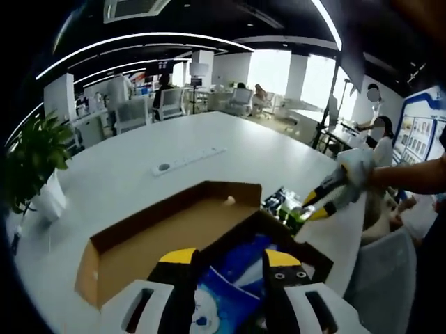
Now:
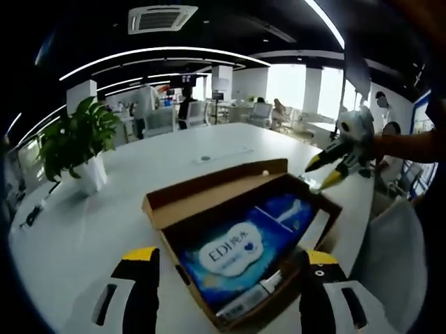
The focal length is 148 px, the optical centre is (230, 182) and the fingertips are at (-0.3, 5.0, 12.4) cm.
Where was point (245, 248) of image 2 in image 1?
[198, 323]
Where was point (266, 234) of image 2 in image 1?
[223, 303]
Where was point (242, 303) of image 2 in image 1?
out of view
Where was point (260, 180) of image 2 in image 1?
[224, 216]
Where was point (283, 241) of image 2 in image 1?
[245, 309]
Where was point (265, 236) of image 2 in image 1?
[221, 305]
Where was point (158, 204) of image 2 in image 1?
[105, 247]
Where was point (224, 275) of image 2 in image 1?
out of view
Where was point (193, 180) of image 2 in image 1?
[137, 215]
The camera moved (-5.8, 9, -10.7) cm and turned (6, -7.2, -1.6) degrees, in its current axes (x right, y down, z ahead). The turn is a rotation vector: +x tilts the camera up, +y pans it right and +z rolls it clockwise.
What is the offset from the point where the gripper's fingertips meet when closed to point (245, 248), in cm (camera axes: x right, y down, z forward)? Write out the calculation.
Same point in image 1: (198, 323)
Lens distortion: too large to triangulate
Estimated depth ≈ 21.7 cm
Right of the camera ≈ 2.4 cm
Down from the camera ≈ 10.4 cm
From the fingertips = (right, down, depth) - fingertips = (2.4, 10.4, 21.7) - (-0.3, 5.0, 12.4) = (2.7, 5.4, 9.3) cm
If I closed now, would that point be between the fingertips? no
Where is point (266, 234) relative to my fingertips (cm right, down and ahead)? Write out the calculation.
Same point in image 1: (223, 303)
Lens distortion: too large to triangulate
Estimated depth ≈ 23.8 cm
Right of the camera ≈ 6.1 cm
Down from the camera ≈ 8.9 cm
From the fingertips = (right, down, depth) - fingertips = (6.1, 8.9, 23.8) - (-0.3, 5.0, 12.4) = (6.4, 3.9, 11.4) cm
If I closed now, would that point be between the fingertips? no
